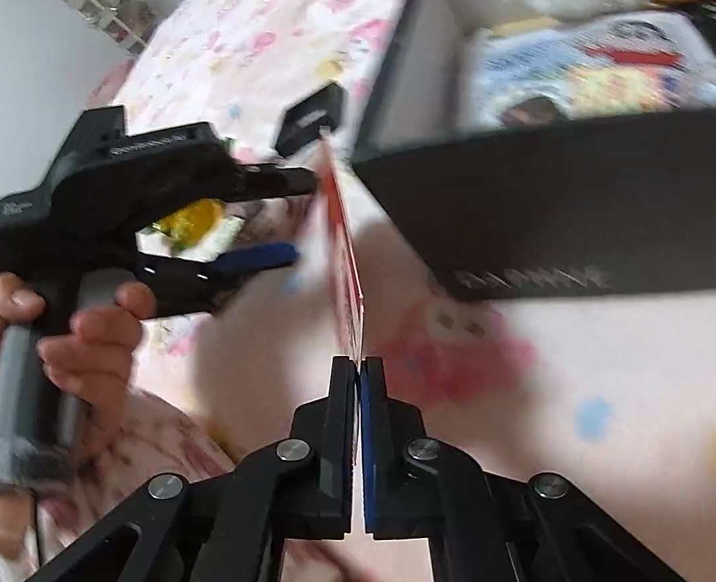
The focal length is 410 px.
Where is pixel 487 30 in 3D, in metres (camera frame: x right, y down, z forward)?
(0.099, -0.195, 0.255)

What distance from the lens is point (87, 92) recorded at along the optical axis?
173.0 cm

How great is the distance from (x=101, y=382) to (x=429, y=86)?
0.722 ft

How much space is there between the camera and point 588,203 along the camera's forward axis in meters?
0.127

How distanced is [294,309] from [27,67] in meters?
2.376

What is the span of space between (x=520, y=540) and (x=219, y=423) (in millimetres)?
235

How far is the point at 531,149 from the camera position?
115mm

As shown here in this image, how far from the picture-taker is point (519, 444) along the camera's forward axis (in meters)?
0.165

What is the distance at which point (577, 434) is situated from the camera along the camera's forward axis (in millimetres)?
153

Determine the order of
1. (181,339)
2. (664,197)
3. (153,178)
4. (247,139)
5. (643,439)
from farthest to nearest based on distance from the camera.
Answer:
(247,139) > (181,339) > (153,178) > (643,439) > (664,197)

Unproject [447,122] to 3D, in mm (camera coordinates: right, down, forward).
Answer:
(51, -95, 216)

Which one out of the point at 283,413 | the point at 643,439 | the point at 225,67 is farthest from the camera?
the point at 225,67

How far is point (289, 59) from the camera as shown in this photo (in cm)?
43.9

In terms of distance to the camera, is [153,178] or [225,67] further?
[225,67]

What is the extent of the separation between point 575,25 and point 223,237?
0.331 m

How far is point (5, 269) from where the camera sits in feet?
0.454

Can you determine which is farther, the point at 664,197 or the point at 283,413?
the point at 283,413

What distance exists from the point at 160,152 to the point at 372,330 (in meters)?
0.141

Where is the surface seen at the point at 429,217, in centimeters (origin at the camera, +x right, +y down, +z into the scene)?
(2.9, -2.9, 16.2)

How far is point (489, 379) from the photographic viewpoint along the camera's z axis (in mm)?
187

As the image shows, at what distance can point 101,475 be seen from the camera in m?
0.153

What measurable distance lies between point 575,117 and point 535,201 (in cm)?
4.0

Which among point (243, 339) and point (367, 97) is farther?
point (243, 339)
